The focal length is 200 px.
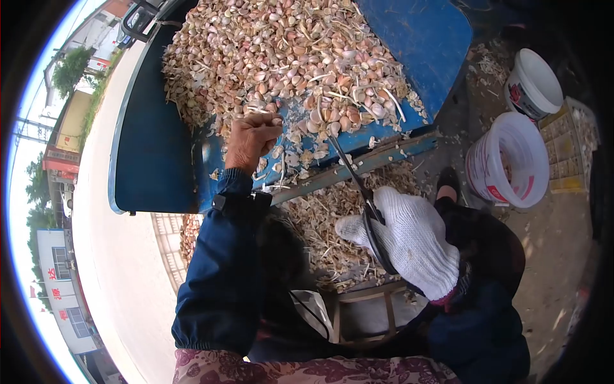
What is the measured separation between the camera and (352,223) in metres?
0.183

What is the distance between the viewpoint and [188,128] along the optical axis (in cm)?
52.8

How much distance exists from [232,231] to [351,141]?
0.264 m

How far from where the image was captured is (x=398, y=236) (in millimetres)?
168

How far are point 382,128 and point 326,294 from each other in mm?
619

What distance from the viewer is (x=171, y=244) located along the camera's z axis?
0.738m

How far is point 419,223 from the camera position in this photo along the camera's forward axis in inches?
6.51

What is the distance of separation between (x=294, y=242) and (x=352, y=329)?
18.40 inches

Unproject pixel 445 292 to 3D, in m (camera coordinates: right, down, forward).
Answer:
(0.133, 0.093, 0.138)

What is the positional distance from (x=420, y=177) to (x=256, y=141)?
60.8 centimetres

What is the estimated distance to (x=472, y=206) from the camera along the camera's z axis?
1.822 ft

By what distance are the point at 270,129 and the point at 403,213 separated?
0.245 m

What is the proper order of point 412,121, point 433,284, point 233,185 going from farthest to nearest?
point 412,121 → point 233,185 → point 433,284

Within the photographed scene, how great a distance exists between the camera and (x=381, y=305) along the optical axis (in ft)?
2.186

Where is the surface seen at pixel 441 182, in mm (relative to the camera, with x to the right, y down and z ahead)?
(486, -49, 590)

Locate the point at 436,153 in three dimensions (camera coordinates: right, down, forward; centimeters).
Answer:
(48.0, -15.7, 60.8)

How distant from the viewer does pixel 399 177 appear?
2.172 feet

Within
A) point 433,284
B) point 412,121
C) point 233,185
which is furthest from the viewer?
point 412,121

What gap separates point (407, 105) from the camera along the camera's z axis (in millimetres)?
322

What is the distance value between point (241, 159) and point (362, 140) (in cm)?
22.2

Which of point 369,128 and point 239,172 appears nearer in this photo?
point 239,172

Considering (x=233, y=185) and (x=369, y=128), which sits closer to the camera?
(x=233, y=185)
